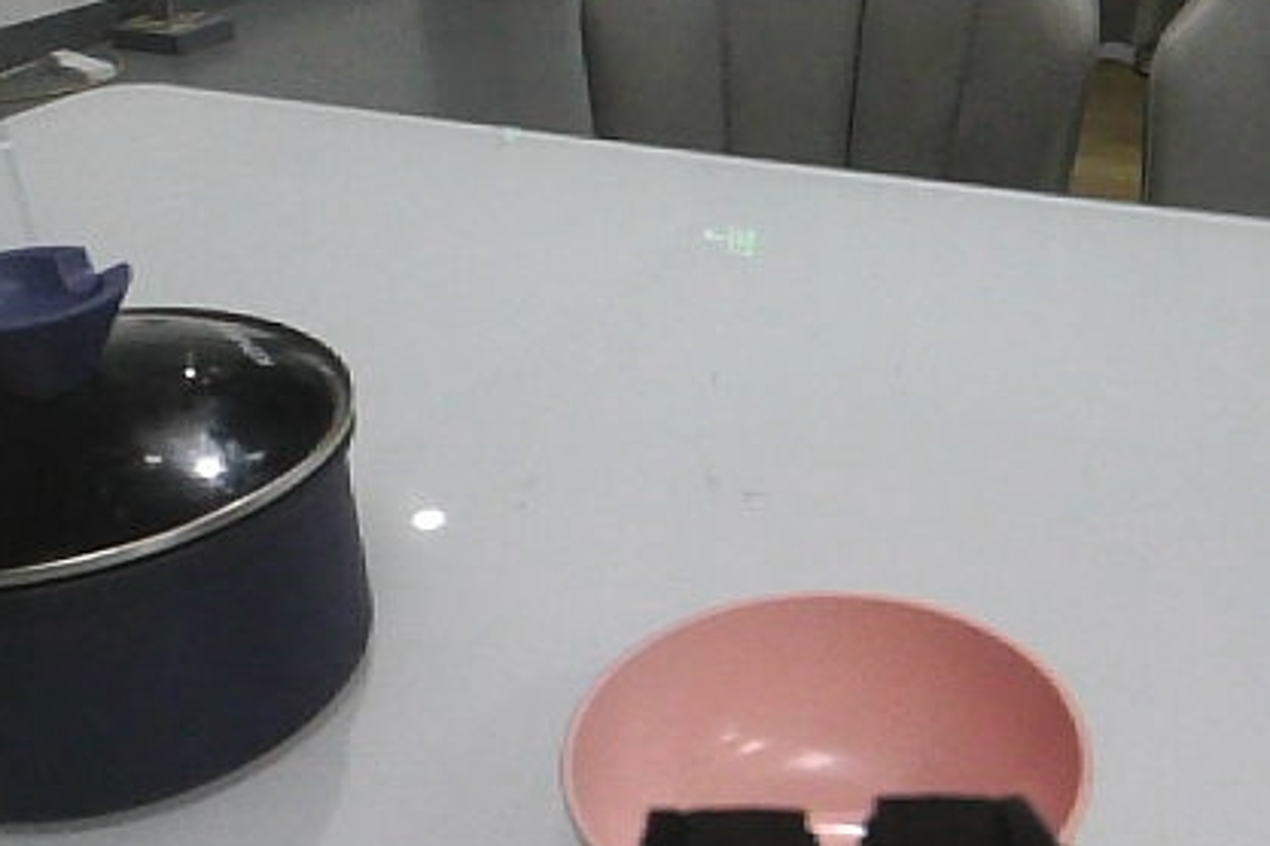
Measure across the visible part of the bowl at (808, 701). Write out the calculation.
Actual size ≈ 13.2 cm
Edge pixels: (573, 723), (1086, 770)
Apparent size = sqrt((1086 - 573)^2 + (770 - 723)^2) = 515 px
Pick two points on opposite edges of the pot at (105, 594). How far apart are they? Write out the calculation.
Actual size ≈ 15.8 cm
Edge pixels: (105, 272), (105, 811)
Apparent size = 811 - 272 = 539 px
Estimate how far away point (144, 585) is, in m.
0.403
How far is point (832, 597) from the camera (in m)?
0.438
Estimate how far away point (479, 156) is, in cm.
97.5
